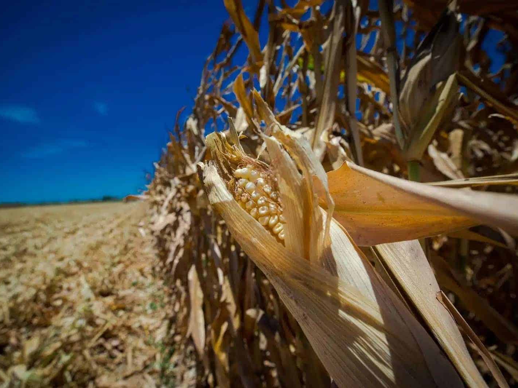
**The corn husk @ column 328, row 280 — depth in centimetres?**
19.8

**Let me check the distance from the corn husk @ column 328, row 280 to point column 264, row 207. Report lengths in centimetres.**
7.2

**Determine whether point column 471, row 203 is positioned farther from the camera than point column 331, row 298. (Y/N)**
N

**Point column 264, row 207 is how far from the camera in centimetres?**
23.4

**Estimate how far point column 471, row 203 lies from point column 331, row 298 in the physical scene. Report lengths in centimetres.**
10.2

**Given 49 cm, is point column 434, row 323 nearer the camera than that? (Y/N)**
Y

